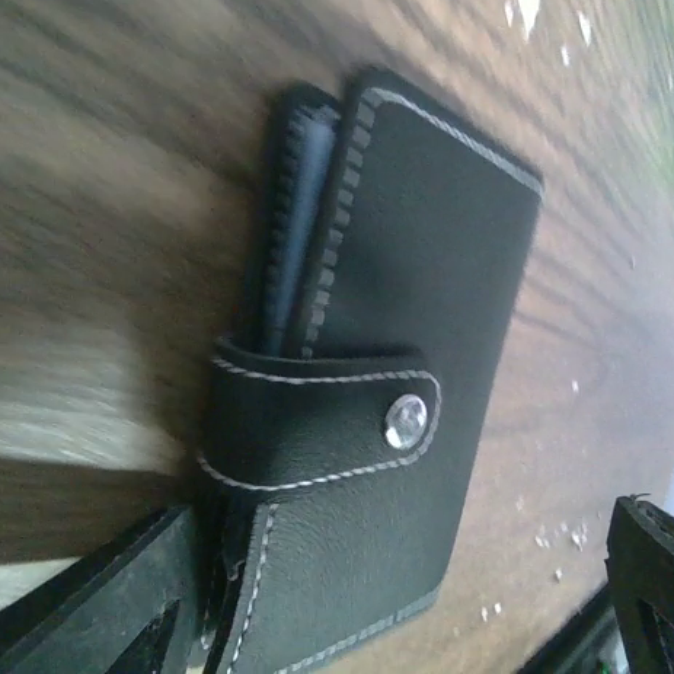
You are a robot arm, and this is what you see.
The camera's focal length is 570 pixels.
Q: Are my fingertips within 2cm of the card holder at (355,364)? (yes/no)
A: no
